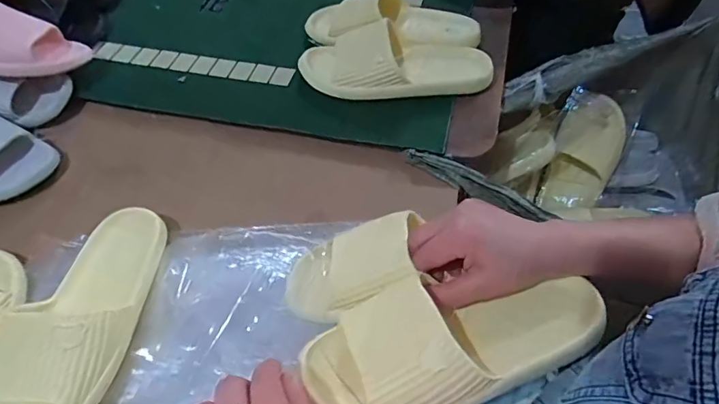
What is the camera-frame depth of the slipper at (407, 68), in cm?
66.7
